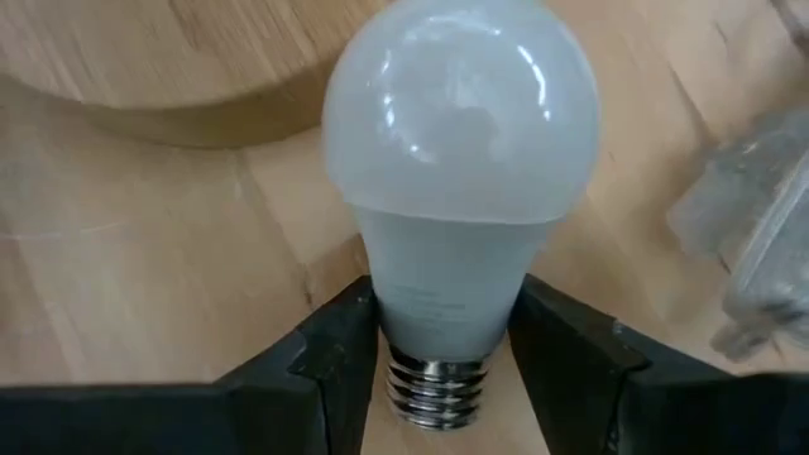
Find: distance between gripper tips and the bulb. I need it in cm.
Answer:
5.8
